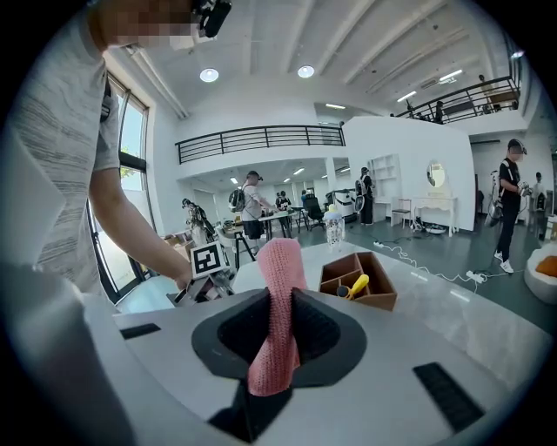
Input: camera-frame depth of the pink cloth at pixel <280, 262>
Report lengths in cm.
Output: The pink cloth at pixel <280, 262> sits about 10.5 centimetres away.
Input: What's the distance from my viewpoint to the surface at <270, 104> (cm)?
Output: The camera is 373.8 centimetres from the surface at <270, 104>.
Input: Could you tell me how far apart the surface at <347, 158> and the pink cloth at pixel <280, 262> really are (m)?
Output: About 5.654 metres.
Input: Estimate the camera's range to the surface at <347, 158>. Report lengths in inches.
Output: I'd say 174.9 inches.
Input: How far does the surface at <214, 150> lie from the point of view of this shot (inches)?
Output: 146.7 inches, roughly.
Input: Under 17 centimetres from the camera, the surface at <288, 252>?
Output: yep
